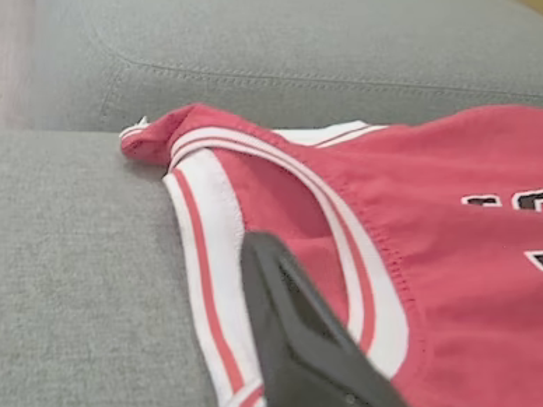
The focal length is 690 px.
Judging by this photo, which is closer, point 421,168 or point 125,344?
point 125,344

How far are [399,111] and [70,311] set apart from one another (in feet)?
1.462

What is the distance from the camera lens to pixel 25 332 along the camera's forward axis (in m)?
0.195

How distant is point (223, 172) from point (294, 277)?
16.1cm

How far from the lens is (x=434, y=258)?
0.863 feet

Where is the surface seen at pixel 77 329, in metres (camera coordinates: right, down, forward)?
(-0.058, 0.039, 0.202)

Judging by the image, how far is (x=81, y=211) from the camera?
263mm

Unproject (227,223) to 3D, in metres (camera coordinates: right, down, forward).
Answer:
(-0.015, 0.007, 0.239)

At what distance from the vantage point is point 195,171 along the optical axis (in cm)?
25.6

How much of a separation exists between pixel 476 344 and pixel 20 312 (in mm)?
142

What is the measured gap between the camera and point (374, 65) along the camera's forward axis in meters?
0.608

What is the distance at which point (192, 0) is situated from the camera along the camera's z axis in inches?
24.05

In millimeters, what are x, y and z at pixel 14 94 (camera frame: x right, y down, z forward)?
(-447, -195, 1145)

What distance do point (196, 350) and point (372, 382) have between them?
5.27 inches

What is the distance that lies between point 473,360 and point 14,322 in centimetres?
13.9

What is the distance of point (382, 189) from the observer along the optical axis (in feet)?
1.008

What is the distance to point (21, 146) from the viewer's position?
0.315 metres

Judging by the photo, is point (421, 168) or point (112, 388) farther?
point (421, 168)

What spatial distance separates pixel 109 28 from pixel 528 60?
1.227 feet

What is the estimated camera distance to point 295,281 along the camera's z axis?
96mm
